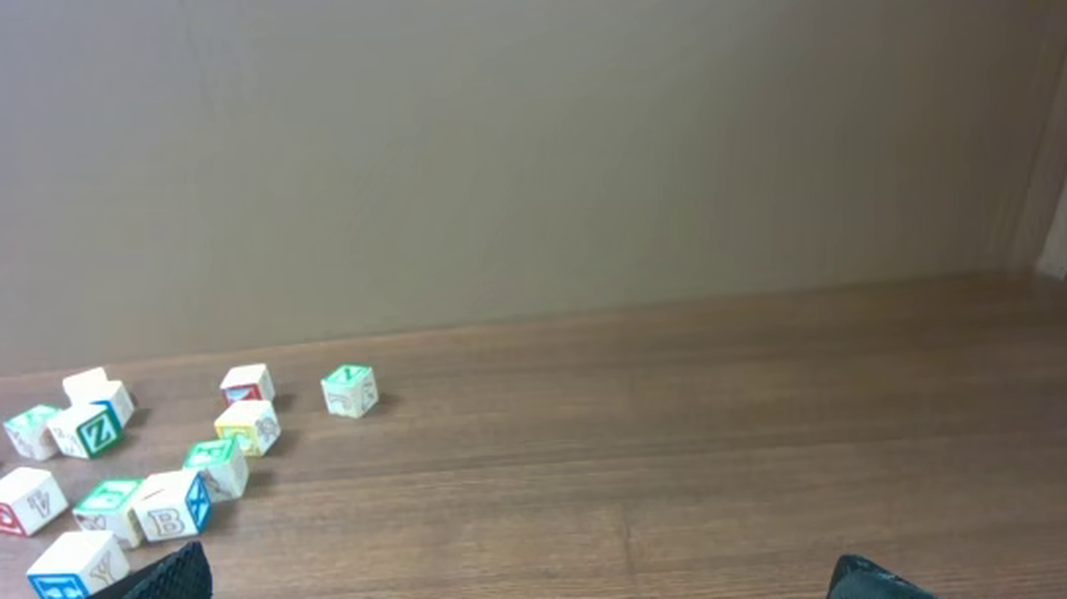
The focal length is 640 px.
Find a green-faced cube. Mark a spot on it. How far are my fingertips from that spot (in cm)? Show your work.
Where the fingertips would meet: at (517, 586), depth ≈ 9.5 cm
Green-faced cube: at (352, 395), depth ≈ 48.8 cm
Forward = object depth − fingertip depth = 48.8 − 9.5 = 39.3 cm
Right of the fingertips ≈ -12.7 cm
Down from the fingertips ≈ -0.1 cm
Straight-line distance = √(forward² + right² + down²) = √(39.3² + (-12.7)² + (-0.1)²) = 41.3 cm
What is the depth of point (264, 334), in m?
0.630
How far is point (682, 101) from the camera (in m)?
0.555
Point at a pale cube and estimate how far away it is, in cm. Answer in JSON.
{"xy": [81, 566], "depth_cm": 32.9}
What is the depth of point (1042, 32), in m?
0.547
